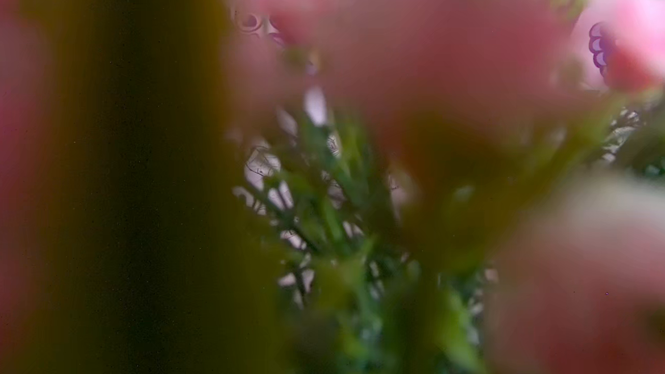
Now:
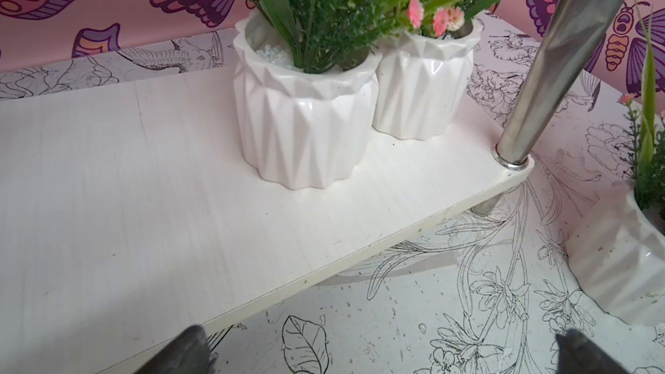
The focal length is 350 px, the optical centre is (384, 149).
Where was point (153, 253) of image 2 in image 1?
out of view
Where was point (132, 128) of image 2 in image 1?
out of view
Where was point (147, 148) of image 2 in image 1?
out of view
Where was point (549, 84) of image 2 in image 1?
out of view
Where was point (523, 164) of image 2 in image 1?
out of view
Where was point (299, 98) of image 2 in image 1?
out of view
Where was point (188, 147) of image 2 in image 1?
out of view
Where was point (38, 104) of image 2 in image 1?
out of view
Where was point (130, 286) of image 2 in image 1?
out of view
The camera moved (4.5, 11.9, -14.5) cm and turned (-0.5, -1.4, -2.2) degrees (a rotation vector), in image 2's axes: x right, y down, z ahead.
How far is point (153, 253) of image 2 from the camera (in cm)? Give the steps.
In image 1: out of view, so can't triangulate
Depth ≈ 18.3 cm
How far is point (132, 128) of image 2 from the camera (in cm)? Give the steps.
In image 1: out of view, so can't triangulate
Depth ≈ 23.8 cm
